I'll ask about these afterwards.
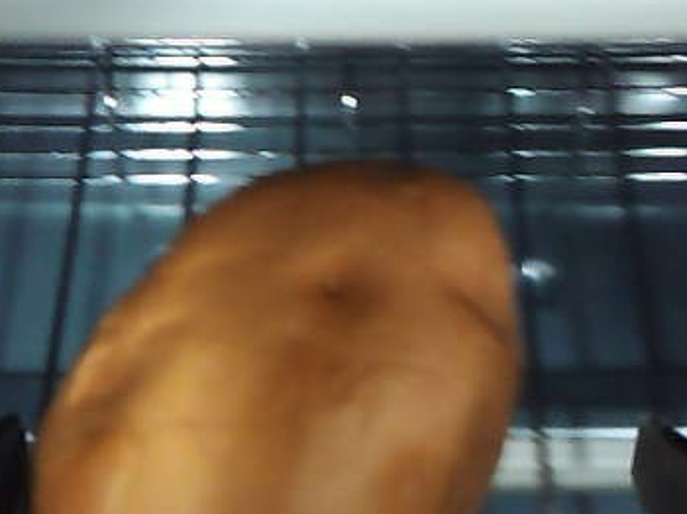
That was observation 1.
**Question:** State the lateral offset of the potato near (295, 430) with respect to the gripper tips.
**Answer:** The lateral offset of the potato near (295, 430) from the gripper fingertips is 0.6 centimetres left.

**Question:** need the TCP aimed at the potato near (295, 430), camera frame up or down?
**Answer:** In image space, the end effector points at the potato near (295, 430) after moving up.

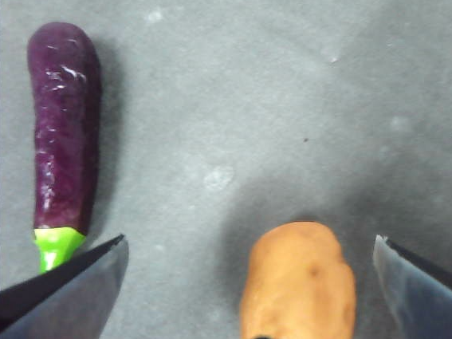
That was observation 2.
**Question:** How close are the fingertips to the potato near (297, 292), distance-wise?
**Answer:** The potato near (297, 292) sits 6.6 centimetres from the gripper's fingertips.

